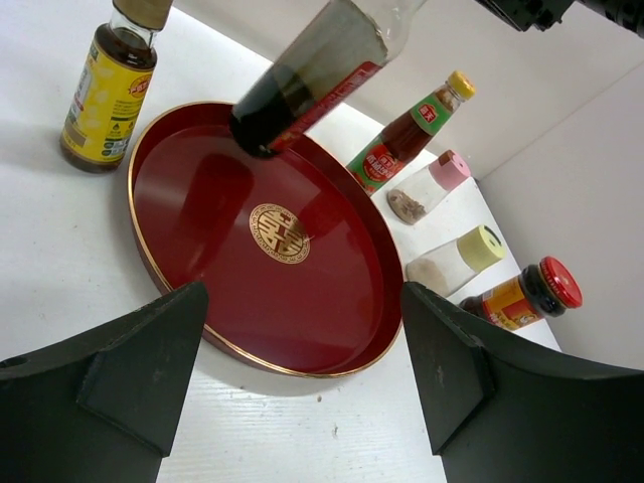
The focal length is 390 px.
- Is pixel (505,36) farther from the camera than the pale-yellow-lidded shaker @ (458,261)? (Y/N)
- Y
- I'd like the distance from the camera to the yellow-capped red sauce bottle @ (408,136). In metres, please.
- about 0.454m
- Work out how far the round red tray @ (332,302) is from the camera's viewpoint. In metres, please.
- about 0.387m
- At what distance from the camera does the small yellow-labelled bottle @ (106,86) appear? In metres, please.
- about 0.248m
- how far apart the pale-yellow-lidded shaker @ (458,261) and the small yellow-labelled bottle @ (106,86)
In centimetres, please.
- about 38.4cm
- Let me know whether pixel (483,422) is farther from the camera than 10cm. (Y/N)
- N
